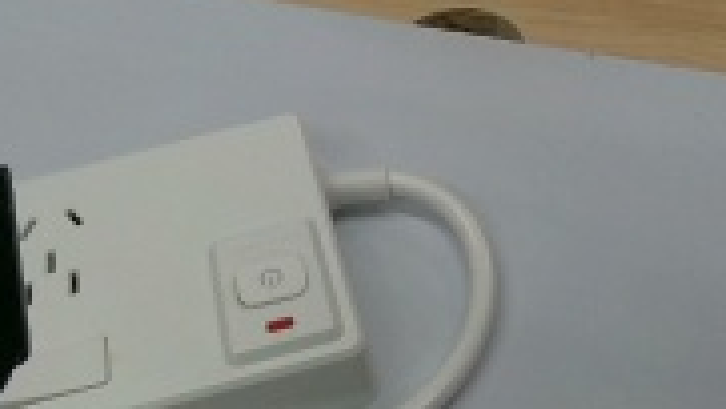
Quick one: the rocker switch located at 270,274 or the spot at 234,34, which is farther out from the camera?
The spot at 234,34
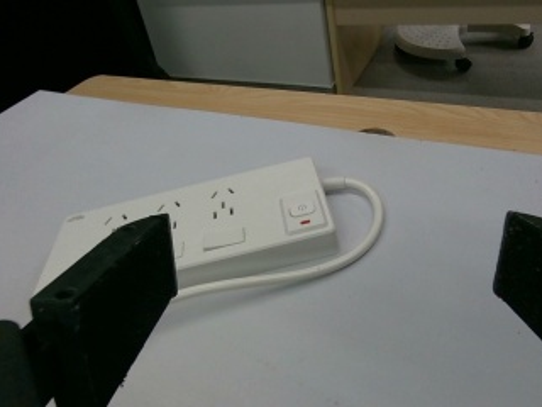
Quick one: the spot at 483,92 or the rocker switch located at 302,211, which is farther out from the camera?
The spot at 483,92
